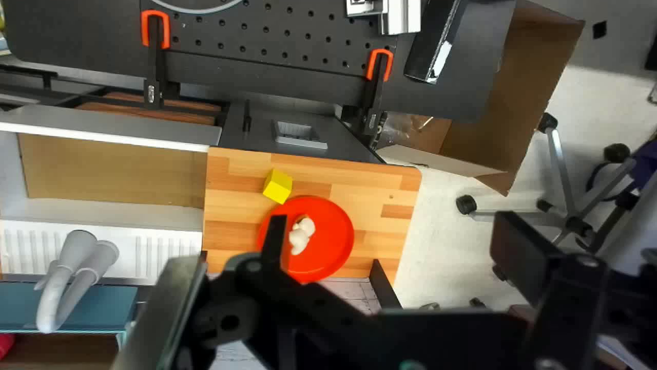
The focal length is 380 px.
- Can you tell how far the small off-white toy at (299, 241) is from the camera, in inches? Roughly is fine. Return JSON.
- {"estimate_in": 27}
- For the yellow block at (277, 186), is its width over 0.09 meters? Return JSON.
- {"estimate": false}
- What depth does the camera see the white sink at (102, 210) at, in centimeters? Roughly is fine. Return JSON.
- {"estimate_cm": 71}
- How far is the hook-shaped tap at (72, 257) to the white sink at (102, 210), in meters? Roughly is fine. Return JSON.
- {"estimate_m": 0.13}
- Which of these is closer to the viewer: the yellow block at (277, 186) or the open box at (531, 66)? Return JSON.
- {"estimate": "yellow block"}
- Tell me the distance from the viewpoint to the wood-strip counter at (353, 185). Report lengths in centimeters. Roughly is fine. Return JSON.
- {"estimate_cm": 70}
